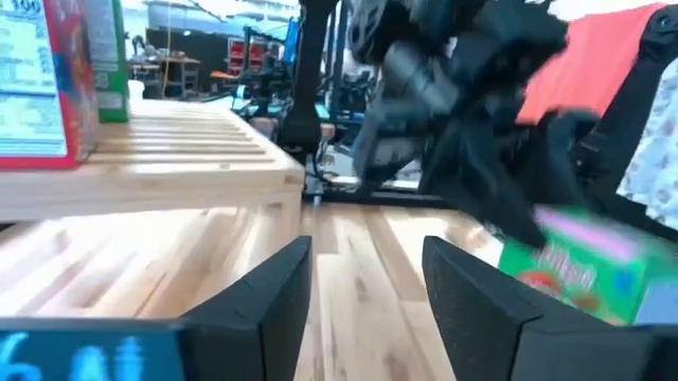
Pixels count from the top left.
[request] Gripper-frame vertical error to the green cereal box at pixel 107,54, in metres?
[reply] up: 0.069 metres
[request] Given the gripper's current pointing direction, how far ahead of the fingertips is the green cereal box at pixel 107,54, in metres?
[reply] 0.231 metres
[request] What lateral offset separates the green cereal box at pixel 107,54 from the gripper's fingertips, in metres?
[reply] left: 0.221 metres
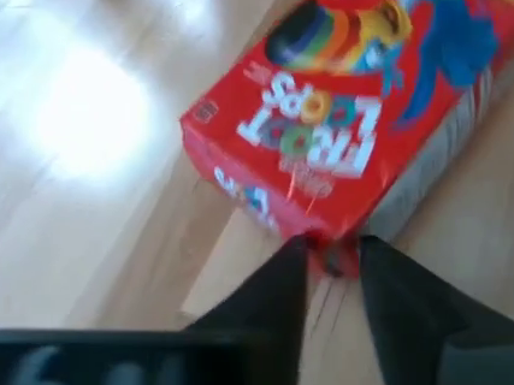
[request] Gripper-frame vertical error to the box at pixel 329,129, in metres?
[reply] up: 0.032 metres
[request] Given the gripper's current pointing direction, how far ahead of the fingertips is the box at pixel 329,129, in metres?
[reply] 0.017 metres
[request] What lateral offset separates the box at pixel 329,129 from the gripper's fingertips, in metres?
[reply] left: 0.003 metres
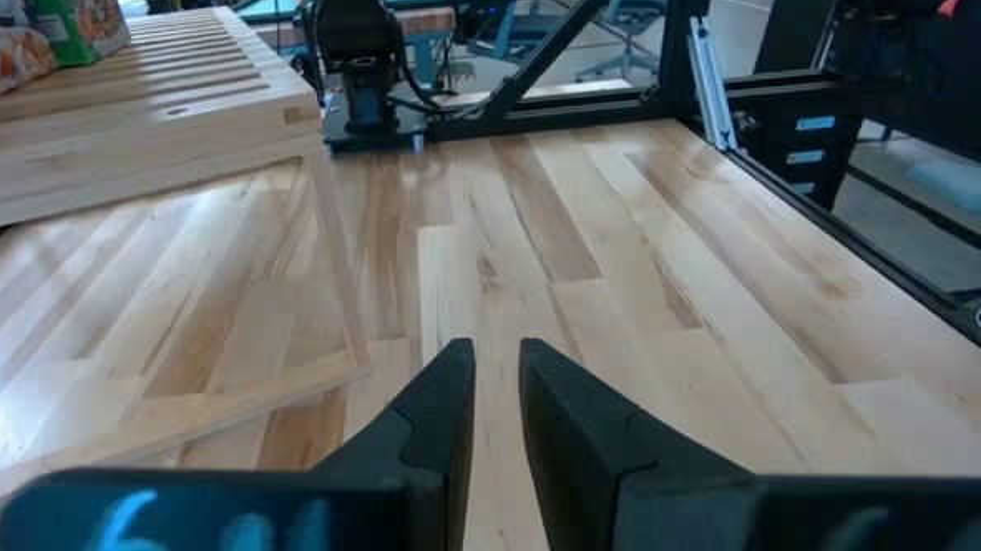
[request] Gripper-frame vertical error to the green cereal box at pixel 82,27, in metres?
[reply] up: 0.084 metres
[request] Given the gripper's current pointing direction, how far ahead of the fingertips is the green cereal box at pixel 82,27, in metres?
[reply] 0.242 metres
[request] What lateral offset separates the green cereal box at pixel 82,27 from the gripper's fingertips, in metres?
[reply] left: 0.227 metres
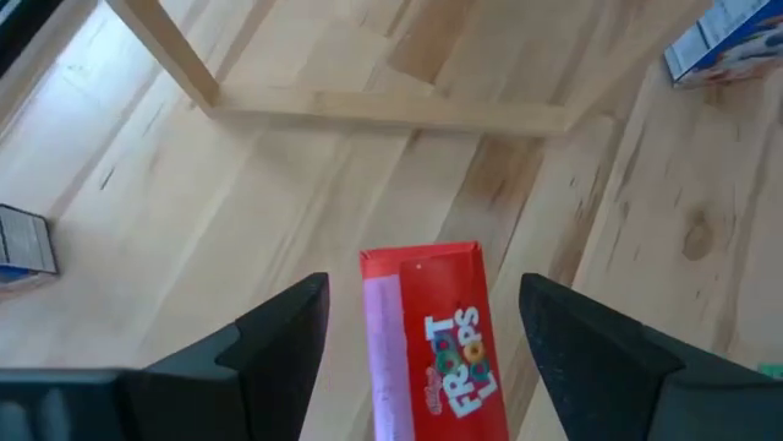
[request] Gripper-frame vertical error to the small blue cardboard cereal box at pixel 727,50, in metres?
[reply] up: 0.073 metres
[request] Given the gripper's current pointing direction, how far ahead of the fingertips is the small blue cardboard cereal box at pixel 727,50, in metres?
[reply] 0.163 metres
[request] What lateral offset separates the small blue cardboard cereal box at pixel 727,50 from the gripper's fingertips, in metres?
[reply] right: 0.190 metres
